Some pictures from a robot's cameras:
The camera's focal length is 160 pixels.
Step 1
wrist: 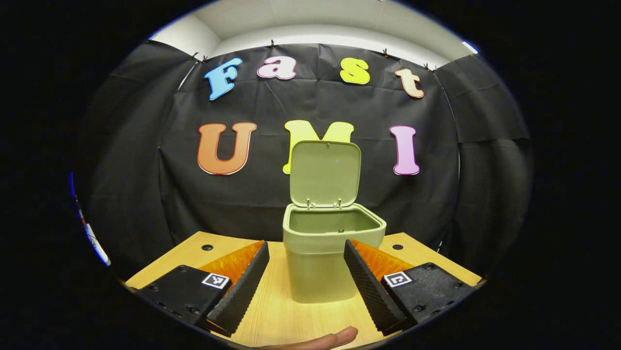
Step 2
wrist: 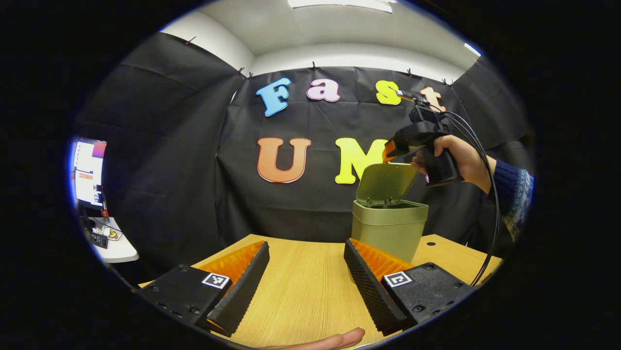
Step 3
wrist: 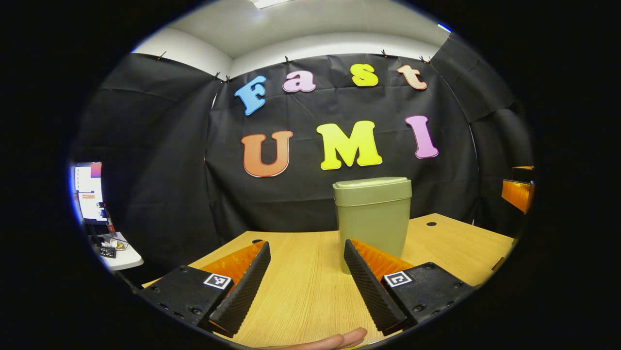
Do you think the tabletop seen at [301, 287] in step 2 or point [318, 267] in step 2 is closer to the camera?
The tabletop seen at [301, 287] in step 2

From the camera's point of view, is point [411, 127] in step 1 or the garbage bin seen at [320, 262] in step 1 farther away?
Point [411, 127] in step 1

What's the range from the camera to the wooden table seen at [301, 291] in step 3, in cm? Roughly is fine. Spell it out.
Twenty-eight centimetres

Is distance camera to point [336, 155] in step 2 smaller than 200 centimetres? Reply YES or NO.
YES

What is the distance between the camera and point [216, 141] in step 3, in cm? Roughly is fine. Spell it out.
Eighty centimetres

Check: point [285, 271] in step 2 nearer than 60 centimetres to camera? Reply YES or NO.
YES

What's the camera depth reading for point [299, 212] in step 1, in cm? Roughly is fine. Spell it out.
Thirty-nine centimetres

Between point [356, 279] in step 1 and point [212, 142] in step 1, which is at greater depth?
Point [212, 142] in step 1

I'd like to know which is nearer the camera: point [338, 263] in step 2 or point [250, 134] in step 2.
Point [338, 263] in step 2

